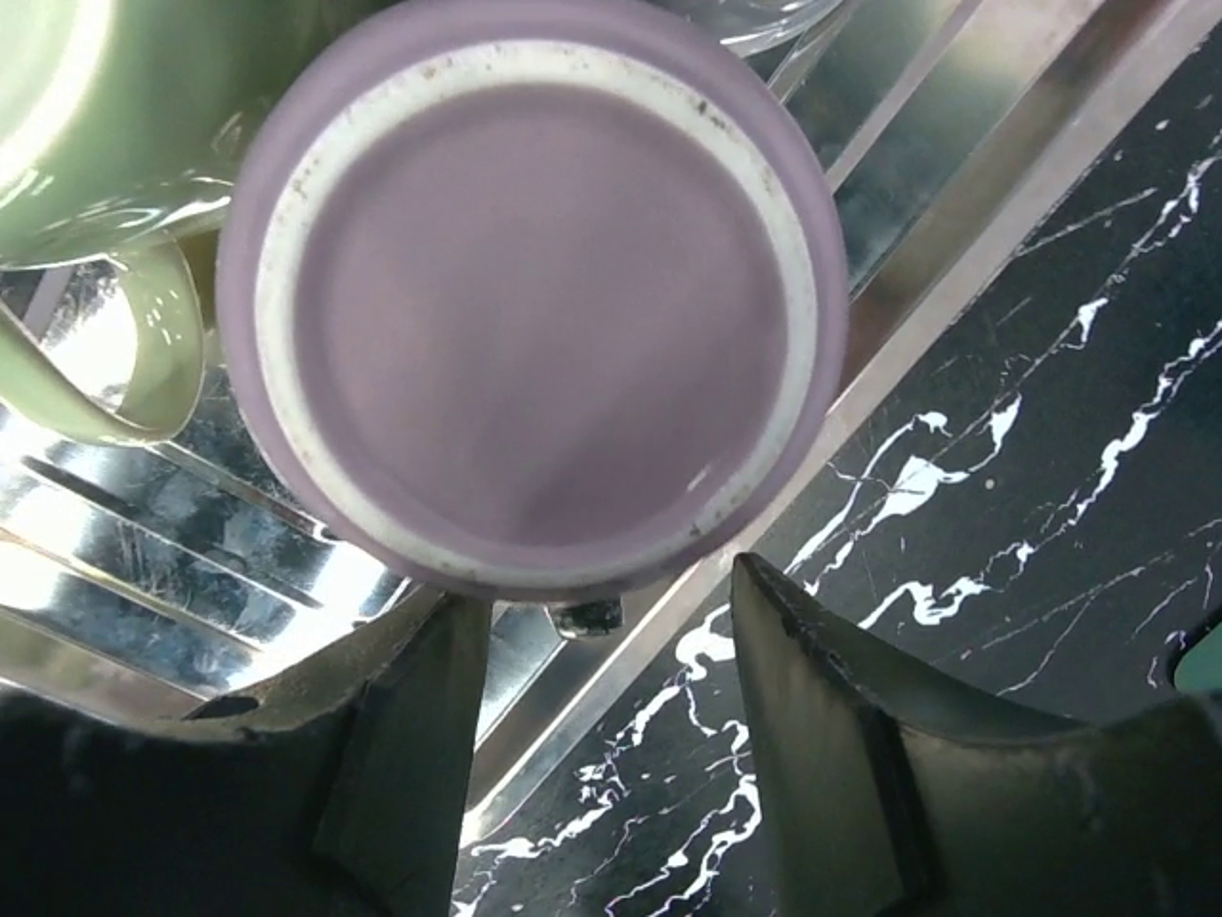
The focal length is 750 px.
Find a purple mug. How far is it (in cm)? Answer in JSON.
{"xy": [535, 304], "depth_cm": 9.3}
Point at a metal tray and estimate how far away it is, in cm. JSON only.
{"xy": [955, 247], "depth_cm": 17.6}
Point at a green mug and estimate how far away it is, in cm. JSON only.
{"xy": [77, 115], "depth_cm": 7.7}
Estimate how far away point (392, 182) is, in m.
0.085
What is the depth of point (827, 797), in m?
0.078
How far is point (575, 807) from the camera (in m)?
0.246
